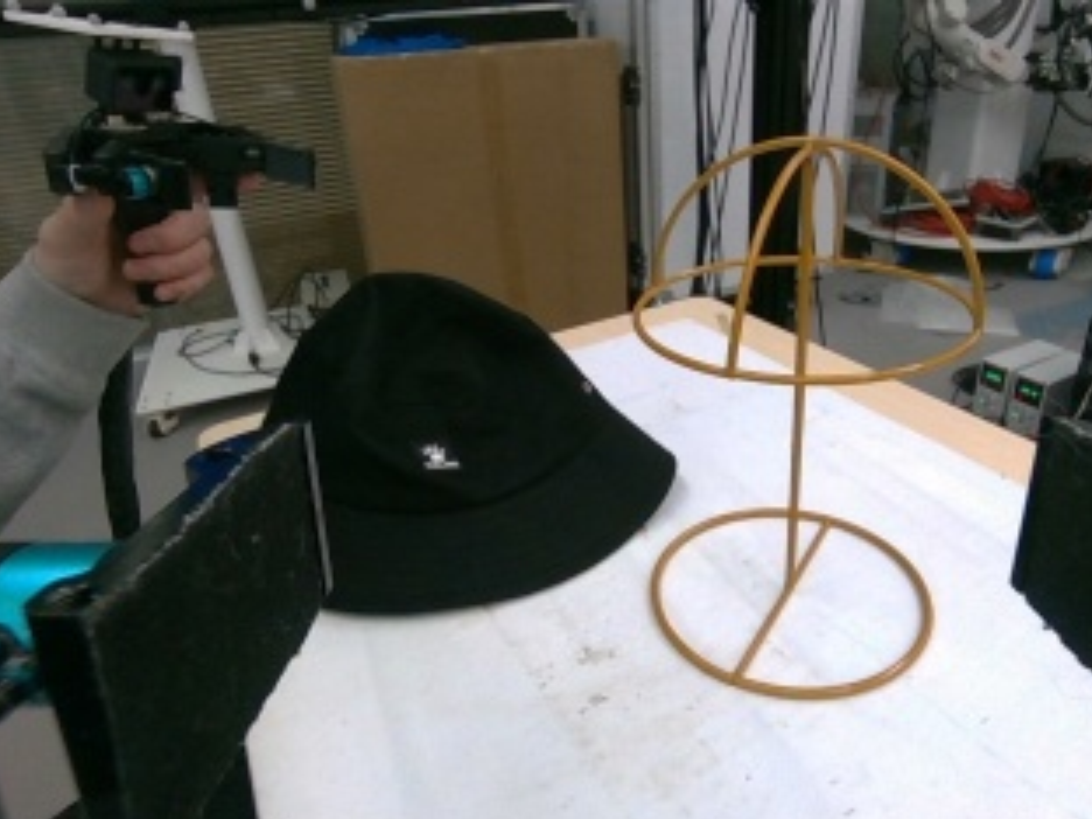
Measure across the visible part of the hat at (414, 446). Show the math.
Real span ≈ 23.5 cm
Edge pixels: (304, 336), (551, 583)
Span in pixels = √((551 − 304)² + (583 − 336)²) = 349 px
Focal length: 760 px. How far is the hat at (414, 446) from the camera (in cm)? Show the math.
Depth = focal length × real span ÷ span in pixels = 760 × 23.5 ÷ 349 = 51.2 cm
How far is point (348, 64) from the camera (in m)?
1.99
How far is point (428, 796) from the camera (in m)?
0.35
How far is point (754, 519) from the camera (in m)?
0.51
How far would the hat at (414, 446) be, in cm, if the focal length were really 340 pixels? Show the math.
Depth = focal length × real span ÷ span in pixels = 340 × 23.5 ÷ 349 = 22.9 cm
